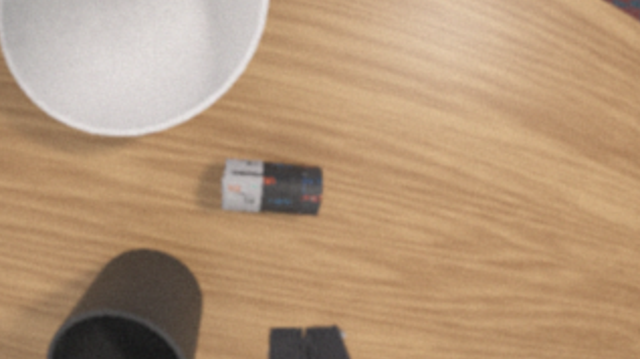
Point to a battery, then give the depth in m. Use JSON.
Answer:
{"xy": [271, 188], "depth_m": 0.298}

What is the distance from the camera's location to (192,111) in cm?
25.5

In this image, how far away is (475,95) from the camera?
1.125 ft

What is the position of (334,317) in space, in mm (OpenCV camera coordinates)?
(12, 102, 355)

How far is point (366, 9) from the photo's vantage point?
12.62 inches

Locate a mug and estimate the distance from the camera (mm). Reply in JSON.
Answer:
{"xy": [122, 351], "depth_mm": 316}

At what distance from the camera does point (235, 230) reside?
0.332 metres

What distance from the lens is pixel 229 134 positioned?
1.051ft

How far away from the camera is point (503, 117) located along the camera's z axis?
34.9 centimetres

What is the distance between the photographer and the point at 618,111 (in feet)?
1.200

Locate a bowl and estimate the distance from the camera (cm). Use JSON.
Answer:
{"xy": [132, 3], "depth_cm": 29.1}

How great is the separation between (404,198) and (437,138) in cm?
4.9

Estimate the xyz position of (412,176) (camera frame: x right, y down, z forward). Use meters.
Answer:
(0.066, -0.003, 0.346)

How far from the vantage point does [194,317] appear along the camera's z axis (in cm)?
28.7
